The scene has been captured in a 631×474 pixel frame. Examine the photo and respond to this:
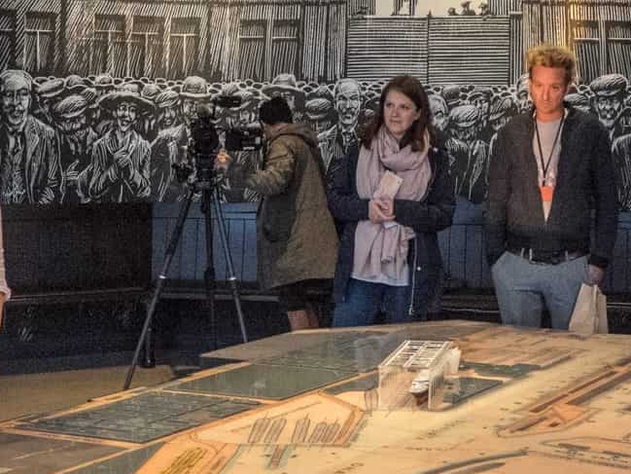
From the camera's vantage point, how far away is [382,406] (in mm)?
3221

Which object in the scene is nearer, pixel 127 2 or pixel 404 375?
pixel 404 375

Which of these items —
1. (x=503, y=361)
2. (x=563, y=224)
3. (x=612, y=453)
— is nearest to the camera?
(x=612, y=453)

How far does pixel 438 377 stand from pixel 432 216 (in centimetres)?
248

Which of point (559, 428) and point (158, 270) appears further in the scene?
point (158, 270)

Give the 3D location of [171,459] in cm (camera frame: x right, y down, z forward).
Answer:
(-28, 44, 266)

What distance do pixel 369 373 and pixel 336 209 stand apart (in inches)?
89.4

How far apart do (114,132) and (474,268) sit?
271 centimetres

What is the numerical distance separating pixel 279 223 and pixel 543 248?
86.3 inches

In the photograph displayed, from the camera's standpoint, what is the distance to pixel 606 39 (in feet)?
27.5

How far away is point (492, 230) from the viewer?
5.46 m

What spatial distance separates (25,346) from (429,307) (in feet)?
13.3

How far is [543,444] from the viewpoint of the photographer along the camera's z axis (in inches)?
110

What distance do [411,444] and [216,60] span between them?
666 centimetres

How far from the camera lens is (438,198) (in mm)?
5812

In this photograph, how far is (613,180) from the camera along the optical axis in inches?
210

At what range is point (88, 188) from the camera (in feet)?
30.3

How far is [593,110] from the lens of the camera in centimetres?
838

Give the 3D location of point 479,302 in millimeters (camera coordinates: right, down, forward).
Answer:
(1052, 418, 8224)

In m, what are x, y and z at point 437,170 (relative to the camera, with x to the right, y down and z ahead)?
(0.55, -0.30, 5.84)

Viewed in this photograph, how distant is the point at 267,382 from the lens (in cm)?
355

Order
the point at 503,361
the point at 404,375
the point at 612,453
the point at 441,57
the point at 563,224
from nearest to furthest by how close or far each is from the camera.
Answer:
1. the point at 612,453
2. the point at 404,375
3. the point at 503,361
4. the point at 563,224
5. the point at 441,57
